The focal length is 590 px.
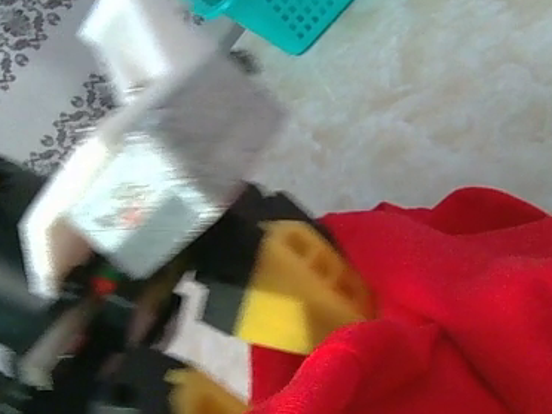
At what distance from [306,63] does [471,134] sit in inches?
9.78

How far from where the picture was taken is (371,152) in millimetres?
443

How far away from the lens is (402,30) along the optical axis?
50.3cm

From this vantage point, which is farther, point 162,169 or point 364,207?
point 364,207

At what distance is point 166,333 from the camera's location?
0.672ft

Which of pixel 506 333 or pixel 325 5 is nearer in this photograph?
pixel 506 333

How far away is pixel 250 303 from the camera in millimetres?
210

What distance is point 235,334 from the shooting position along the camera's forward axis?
0.222 meters

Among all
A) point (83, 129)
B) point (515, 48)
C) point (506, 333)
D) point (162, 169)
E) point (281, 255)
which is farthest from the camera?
point (83, 129)

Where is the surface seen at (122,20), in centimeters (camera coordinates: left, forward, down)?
(3.6, 13.8, -4.3)

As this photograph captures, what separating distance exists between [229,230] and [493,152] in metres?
0.226

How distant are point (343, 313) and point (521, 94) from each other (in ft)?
0.817

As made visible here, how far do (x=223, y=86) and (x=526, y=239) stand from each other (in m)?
0.136

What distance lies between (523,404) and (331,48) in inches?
18.23

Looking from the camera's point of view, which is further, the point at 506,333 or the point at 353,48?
the point at 353,48

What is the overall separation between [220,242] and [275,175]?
31.7 cm

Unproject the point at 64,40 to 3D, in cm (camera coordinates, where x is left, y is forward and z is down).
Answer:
(24.8, 69.8, -19.5)

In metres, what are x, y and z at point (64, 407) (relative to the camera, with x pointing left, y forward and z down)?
(0.057, 0.157, 0.054)

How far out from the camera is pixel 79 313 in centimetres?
16.1

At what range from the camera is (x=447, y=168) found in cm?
38.1

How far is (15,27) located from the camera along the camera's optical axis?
66.9 cm

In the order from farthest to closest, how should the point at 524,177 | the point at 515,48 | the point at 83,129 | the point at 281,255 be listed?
the point at 83,129, the point at 515,48, the point at 524,177, the point at 281,255

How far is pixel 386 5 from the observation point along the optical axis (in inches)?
21.47
